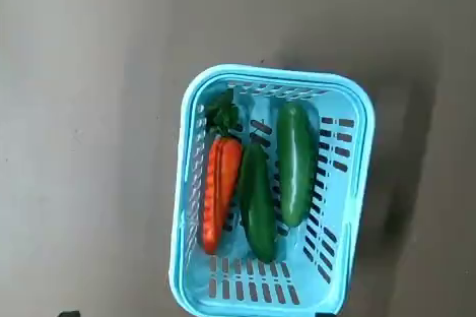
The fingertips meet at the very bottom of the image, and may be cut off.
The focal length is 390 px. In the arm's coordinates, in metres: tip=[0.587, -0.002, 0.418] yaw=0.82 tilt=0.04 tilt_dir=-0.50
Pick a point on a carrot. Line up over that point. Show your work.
Carrot: pixel (224, 159)
Going straight down, the gripper lands at: (214, 175)
Gap right in the picture ≈ 0.015 m
Gap up in the picture ≈ 0.022 m
Picture right, in the arm's axes = (cos(yaw), sin(yaw)) = (cos(0.82), sin(0.82)) = (0.682, 0.731)
Picture up, in the arm's axes = (-sin(yaw), cos(yaw)) = (-0.731, 0.682)
Move = gap right × picture right + gap up × picture up = 0.015 × (0.682, 0.731) + 0.022 × (-0.731, 0.682) = (-0.006, 0.026) m
Goal = tip + move = (0.587, -0.002) + (-0.006, 0.026) = (0.581, 0.024) m
Length of the move = √((-0.006)² + 0.026²) = 0.027 m
Lined up already (within 0.02 m)? 0.027 ≥ 0.02, so no
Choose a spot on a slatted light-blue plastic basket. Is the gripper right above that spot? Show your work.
Slatted light-blue plastic basket: pixel (228, 286)
Going straight down, the gripper lands at: (214, 175)
Gap right in the picture ≈ 0.017 m
Gap up in the picture ≈ -0.129 m
Picture right, in the arm's axes = (cos(yaw), sin(yaw)) = (cos(0.82), sin(0.82)) = (0.682, 0.731)
Picture up, in the arm's axes = (-sin(yaw), cos(yaw)) = (-0.731, 0.682)
Move = gap right × picture right + gap up × picture up = 0.017 × (0.682, 0.731) + (-0.129) × (-0.731, 0.682) = (0.106, -0.076) m
Goal = tip + move = (0.587, -0.002) + (0.106, -0.076) = (0.693, -0.078) m
Length of the move = √(0.106² + (-0.076)²) = 0.130 m
Lined up (within 0.02 m)? 0.130 ≥ 0.02, so no
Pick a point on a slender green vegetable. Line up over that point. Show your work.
Slender green vegetable: pixel (296, 141)
Going straight down, the gripper lands at: (214, 175)
Gap right in the picture ≈ 0.110 m
Gap up in the picture ≈ 0.043 m
Picture right, in the arm's axes = (cos(yaw), sin(yaw)) = (cos(0.82), sin(0.82)) = (0.682, 0.731)
Picture up, in the arm's axes = (-sin(yaw), cos(yaw)) = (-0.731, 0.682)
Move = gap right × picture right + gap up × picture up = 0.110 × (0.682, 0.731) + 0.043 × (-0.731, 0.682) = (0.044, 0.110) m
Goal = tip + move = (0.587, -0.002) + (0.044, 0.110) = (0.631, 0.108) m
Length of the move = √(0.044² + 0.110²) = 0.118 m
Lined up already (within 0.02 m)? 0.118 ≥ 0.02, so no
